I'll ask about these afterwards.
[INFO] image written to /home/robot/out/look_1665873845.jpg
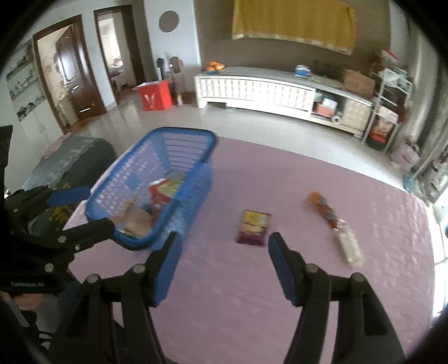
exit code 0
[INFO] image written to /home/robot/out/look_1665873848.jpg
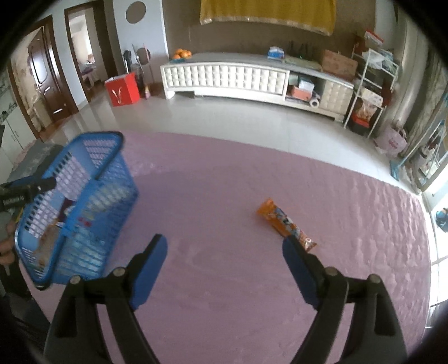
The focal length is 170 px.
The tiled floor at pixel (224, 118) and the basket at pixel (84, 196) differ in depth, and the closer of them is the basket.
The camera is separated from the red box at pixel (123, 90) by 136 cm.
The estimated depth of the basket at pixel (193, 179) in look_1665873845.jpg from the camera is 26 cm.
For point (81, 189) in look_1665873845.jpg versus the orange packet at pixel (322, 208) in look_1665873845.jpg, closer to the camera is point (81, 189) in look_1665873845.jpg.
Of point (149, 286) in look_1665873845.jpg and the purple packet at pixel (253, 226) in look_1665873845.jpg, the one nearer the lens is point (149, 286) in look_1665873845.jpg.
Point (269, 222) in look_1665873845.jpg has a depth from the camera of 33 cm.
